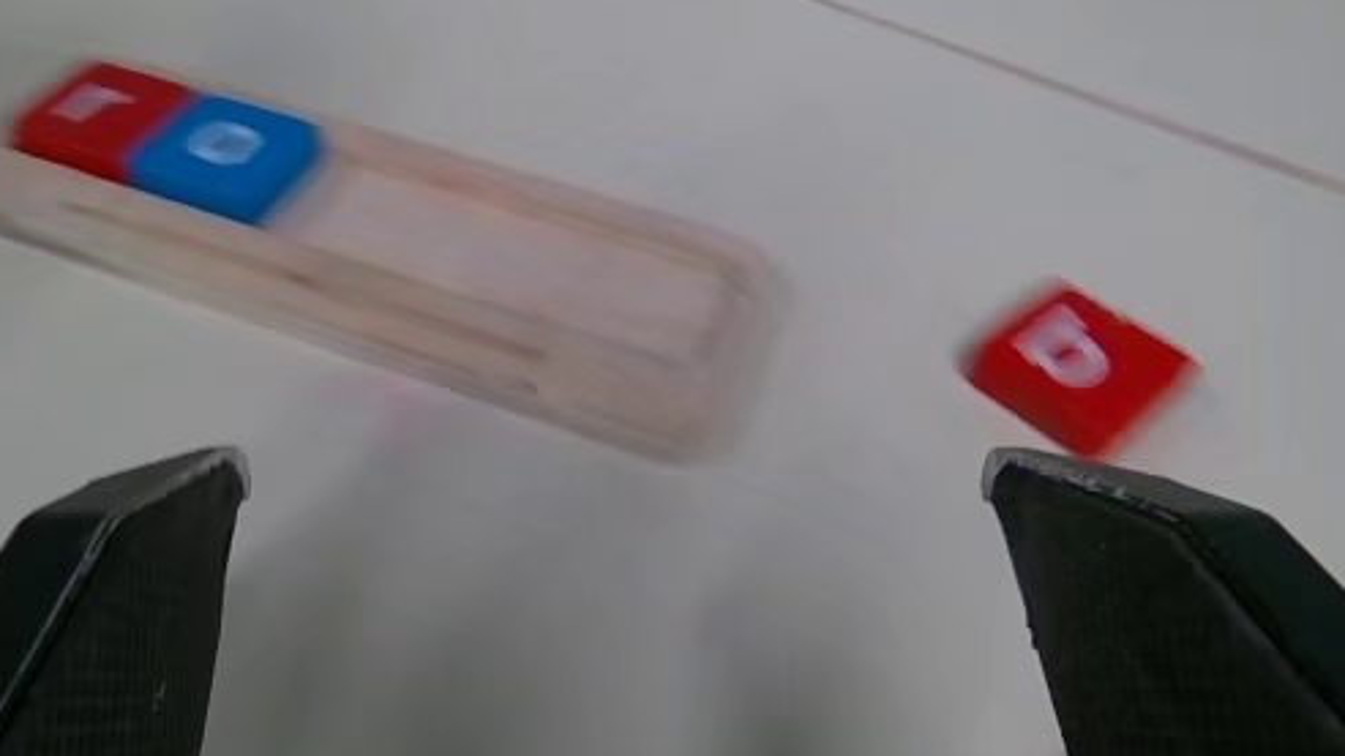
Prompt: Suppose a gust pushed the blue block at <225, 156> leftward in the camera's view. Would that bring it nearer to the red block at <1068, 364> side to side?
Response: no

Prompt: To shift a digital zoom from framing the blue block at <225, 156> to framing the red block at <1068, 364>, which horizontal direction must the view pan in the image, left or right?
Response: right

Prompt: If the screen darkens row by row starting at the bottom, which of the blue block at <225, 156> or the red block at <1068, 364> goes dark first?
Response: the red block

